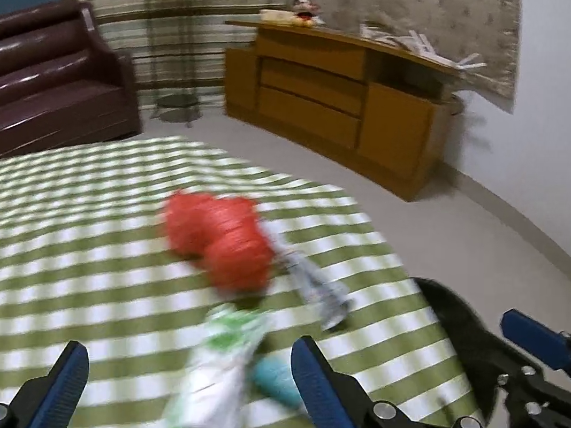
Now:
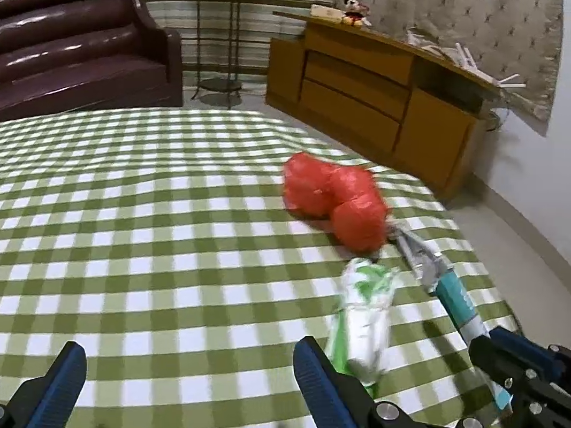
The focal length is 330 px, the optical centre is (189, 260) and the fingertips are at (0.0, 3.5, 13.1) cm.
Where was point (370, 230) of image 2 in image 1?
[247, 269]
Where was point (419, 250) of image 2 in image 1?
[312, 282]
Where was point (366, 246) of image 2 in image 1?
[245, 285]
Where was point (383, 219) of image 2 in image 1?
[267, 253]
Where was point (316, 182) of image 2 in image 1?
[191, 221]
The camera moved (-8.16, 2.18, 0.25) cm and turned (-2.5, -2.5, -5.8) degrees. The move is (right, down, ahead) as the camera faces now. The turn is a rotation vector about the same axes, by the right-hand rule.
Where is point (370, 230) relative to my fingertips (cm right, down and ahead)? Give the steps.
In image 1: (247, 269)
Lens distortion: too large to triangulate
Depth by eye ≈ 20.2 cm
Right of the camera ≈ 12.5 cm
Down from the camera ≈ -2.1 cm
From the fingertips = (right, down, depth) - fingertips = (12.5, -2.1, 20.2) - (0.0, 3.5, 13.1) = (12.5, -5.6, 7.1) cm
If I closed now, would that point be between the fingertips? no
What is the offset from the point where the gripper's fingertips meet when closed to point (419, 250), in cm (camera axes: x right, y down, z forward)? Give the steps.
In image 1: (312, 282)
Lens distortion: too large to triangulate
Depth by eye ≈ 20.4 cm
Right of the camera ≈ 17.4 cm
Down from the camera ≈ -0.8 cm
From the fingertips = (right, down, depth) - fingertips = (17.4, -0.8, 20.4) - (0.0, 3.5, 13.1) = (17.4, -4.3, 7.3) cm
If I closed now, would that point be between the fingertips? no
